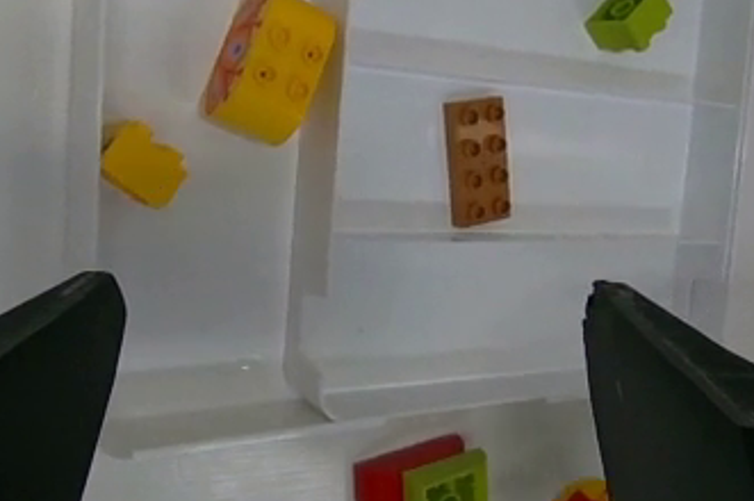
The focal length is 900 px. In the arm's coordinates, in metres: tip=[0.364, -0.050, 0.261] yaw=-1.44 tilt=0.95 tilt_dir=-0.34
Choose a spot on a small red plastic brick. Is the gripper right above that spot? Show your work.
Small red plastic brick: pixel (374, 474)
Spot straight below the gripper: (42, 199)
Gap right in the image ≈ 0.153 m
Gap up in the image ≈ -0.141 m
Image right, in the arm's axes = (cos(yaw), sin(yaw)) = (cos(-1.44), sin(-1.44)) = (0.130, -0.991)
Image up, in the arm's axes = (-sin(yaw), cos(yaw)) = (0.991, 0.130)
Move = gap right · image right + gap up · image up = 0.153 · (0.130, -0.991) + (-0.141) · (0.991, 0.130) = (-0.120, -0.170) m
New position = tip + move = (0.364, -0.050) + (-0.120, -0.170) = (0.244, -0.220) m
Length of the move = √((-0.120)² + (-0.170)²) = 0.208 m
Lined up (within 0.02 m)? 0.208 ≥ 0.02, so no
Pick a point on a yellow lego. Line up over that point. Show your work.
Yellow lego: pixel (274, 58)
Spot straight below the gripper: (42, 199)
Gap right in the image ≈ 0.083 m
Gap up in the image ≈ 0.058 m
Image right, in the arm's axes = (cos(yaw), sin(yaw)) = (cos(-1.44), sin(-1.44)) = (0.130, -0.991)
Image up, in the arm's axes = (-sin(yaw), cos(yaw)) = (0.991, 0.130)
Move = gap right · image right + gap up · image up = 0.083 · (0.130, -0.991) + 0.058 · (0.991, 0.130) = (0.068, -0.075) m
New position = tip + move = (0.364, -0.050) + (0.068, -0.075) = (0.432, -0.125) m
Length of the move = √(0.068² + (-0.075)²) = 0.101 m
Lined up to begin with (within 0.02 m)? 0.101 ≥ 0.02, so no
